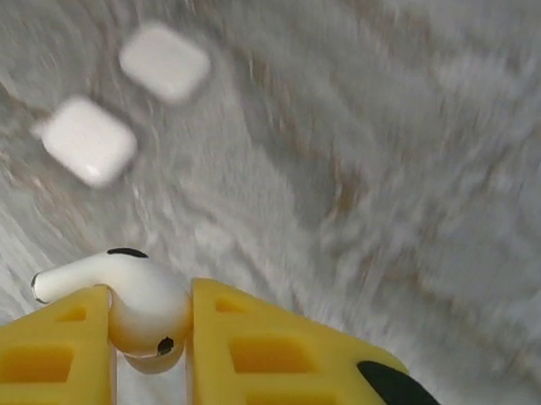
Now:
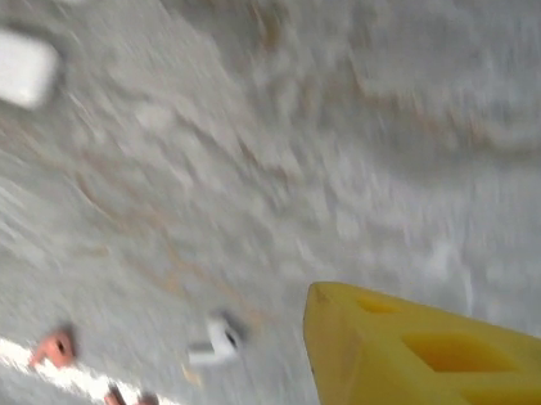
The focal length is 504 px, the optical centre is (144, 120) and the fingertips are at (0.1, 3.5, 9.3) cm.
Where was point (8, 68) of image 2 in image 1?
[81, 138]
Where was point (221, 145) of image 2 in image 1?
[273, 289]
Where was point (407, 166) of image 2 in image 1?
[452, 371]
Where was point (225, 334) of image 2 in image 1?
out of view
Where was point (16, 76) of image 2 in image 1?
[87, 148]
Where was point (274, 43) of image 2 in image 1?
[347, 210]
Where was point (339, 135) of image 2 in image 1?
[391, 319]
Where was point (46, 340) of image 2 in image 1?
out of view
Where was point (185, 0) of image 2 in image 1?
[272, 139]
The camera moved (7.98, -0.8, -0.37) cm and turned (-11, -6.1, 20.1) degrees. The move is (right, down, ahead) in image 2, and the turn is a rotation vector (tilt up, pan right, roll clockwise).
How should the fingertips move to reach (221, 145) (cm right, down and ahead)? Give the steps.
Same point in image 1: (273, 289)
Lens distortion: small
Without the rotation = (273, 289) rotated by (11, 6.1, -20.1) degrees = (360, 130)
Shift in x = 360 − 221 = 139 px
Pixels from centre = 360 − 144 = 216 px
Depth = (focal length × move right − pixels from centre × move ahead) ÷ shift = (504 × 7.98 − 216 × (-0.37)) ÷ 139 = (4021.92 − (-79.92)) ÷ 139 = 4101.84 ÷ 139 = 29.5 cm
Right of the camera = (x − centre x) × depth ÷ focal length = (221 − 144) × 29.5 ÷ 504 = 4.5 cm
Down from the camera = (y − centre y) × depth ÷ focal length = (145 − 120) × 29.5 ÷ 504 = 1.5 cm
From the fingertips = (right, down, depth) − fingertips = (4.5, 1.5, 29.5) − (0.1, 3.5, 9.3) = (4.4, -2.0, 20.2) cm
Between the fingers? no
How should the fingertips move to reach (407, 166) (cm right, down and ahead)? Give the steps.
Same point in image 1: (452, 371)
Lens distortion: small
Without the rotation = (452, 371) rotated by (11, 6.1, -20.1) degrees = (565, 147)
Shift in x = 565 − 407 = 158 px
Pixels from centre = 565 − 144 = 421 px
Depth = (focal length × move right − pixels from centre × move ahead) ÷ shift = (504 × 7.98 − 421 × (-0.37)) ÷ 158 = (4021.92 − (-155.77)) ÷ 158 = 4177.69 ÷ 158 = 26.4 cm
Right of the camera ≈ 13.9 cm
Down from the camera ≈ 2.5 cm
From the fingertips = (right, down, depth) − fingertips = (13.9, 2.5, 26.4) − (0.1, 3.5, 9.3) = (13.8, -1.0, 17.1) cm
Between the fingers? no
